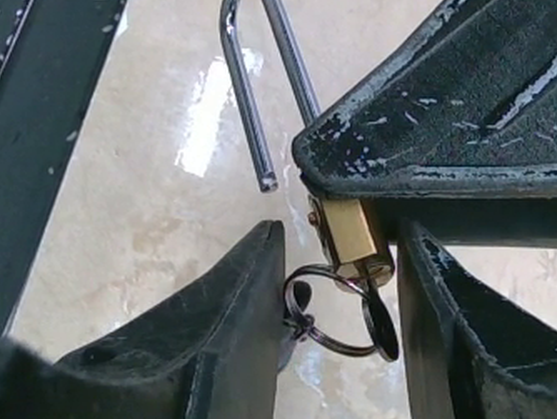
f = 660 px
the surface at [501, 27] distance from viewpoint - 119 mm
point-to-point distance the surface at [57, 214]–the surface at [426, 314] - 241 mm
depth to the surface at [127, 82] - 326 mm
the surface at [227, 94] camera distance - 345 mm
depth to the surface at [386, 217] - 140 mm
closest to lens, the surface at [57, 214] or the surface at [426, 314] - the surface at [426, 314]
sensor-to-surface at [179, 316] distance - 93 mm
